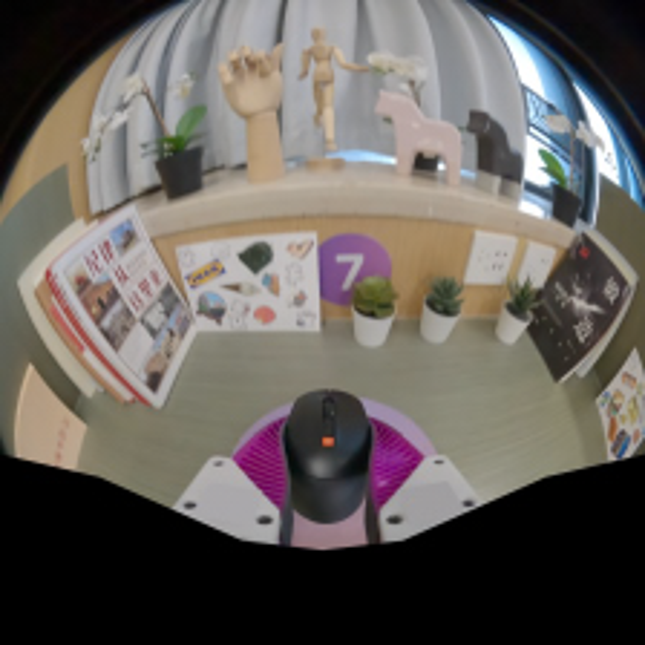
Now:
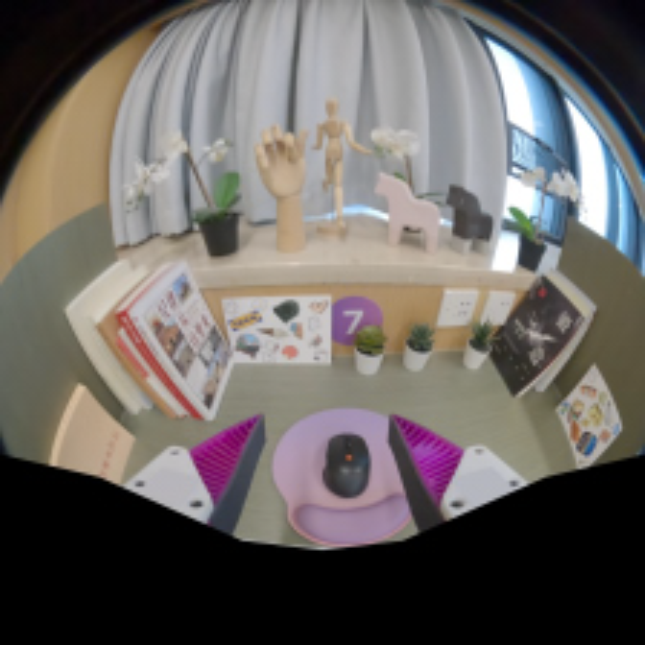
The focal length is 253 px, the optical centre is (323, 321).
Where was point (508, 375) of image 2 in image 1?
[548, 354]
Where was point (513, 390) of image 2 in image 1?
[556, 373]
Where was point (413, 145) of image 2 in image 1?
[419, 70]
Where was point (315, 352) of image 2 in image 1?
[298, 315]
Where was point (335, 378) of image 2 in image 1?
[326, 351]
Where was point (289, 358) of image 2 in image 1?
[264, 323]
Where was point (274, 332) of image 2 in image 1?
[243, 288]
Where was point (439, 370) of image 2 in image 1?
[466, 343]
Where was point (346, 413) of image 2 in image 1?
hidden
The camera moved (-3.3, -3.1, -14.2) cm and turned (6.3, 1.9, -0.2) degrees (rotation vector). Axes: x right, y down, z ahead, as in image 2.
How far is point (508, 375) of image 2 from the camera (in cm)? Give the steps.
Same point in image 1: (548, 354)
Lens distortion: too large to triangulate
Depth by eye ≈ 44.6 cm
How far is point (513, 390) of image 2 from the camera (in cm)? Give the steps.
Same point in image 1: (556, 373)
Lens distortion: too large to triangulate
Depth by eye ≈ 41.7 cm
